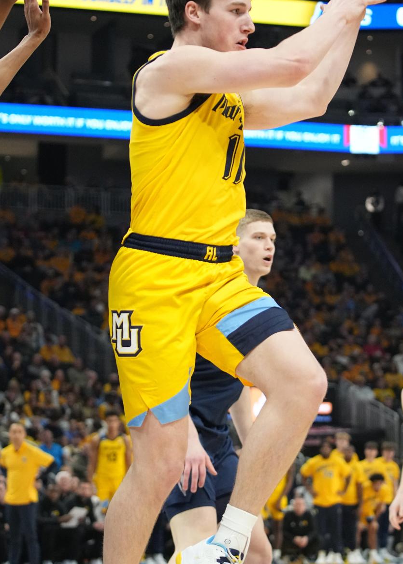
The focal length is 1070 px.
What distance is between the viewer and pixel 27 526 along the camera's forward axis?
13.9 meters

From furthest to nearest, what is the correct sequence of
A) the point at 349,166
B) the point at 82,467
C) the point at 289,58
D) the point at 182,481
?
the point at 349,166 > the point at 82,467 > the point at 182,481 > the point at 289,58

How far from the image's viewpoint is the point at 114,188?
31273mm

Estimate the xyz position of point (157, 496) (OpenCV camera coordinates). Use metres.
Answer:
(-0.16, 0.80, 3.97)

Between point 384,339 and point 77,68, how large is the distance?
41.4 feet

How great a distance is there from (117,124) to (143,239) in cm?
2522

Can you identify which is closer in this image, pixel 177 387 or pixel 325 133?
pixel 177 387

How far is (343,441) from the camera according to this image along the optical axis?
17.6 metres

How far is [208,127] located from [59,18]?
95.1 feet

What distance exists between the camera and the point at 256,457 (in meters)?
3.91

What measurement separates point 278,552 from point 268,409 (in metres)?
13.6

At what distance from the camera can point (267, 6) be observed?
3058cm

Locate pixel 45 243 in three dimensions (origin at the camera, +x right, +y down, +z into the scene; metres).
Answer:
(-4.04, -1.01, 27.64)

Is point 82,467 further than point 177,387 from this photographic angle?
Yes

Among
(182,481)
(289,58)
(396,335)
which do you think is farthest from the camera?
(396,335)

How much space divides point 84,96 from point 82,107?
346mm

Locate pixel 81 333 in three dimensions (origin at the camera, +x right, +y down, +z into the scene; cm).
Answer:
(-265, 113, 2364)

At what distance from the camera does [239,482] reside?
3.95 m

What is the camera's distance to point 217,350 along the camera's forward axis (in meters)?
4.08

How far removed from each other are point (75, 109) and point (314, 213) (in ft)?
30.9

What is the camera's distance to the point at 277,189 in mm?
36824

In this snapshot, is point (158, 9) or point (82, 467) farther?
point (158, 9)

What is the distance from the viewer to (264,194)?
111 feet
